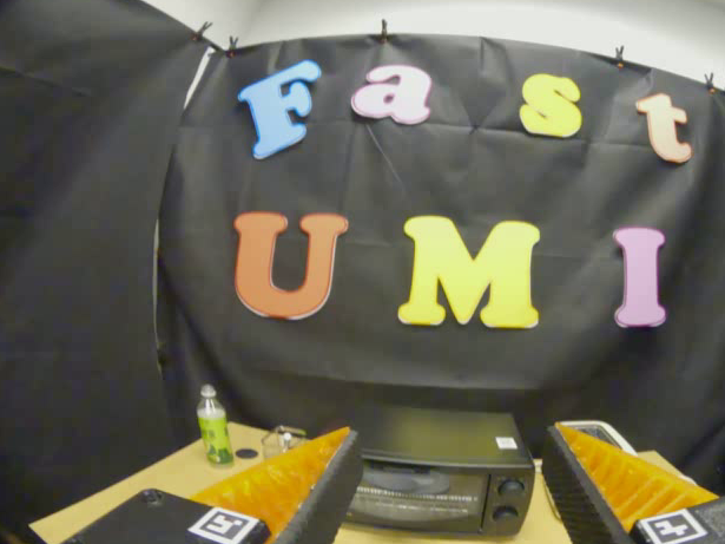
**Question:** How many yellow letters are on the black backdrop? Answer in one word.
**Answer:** Two

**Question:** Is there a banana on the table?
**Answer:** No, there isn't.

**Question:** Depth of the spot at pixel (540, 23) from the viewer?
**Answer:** 38.9 inches.

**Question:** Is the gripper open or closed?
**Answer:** The gripper is open.

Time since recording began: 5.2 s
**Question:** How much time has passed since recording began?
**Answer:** 5.2 seconds have passed since recording began.

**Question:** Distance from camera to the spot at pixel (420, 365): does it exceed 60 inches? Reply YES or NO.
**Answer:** NO.

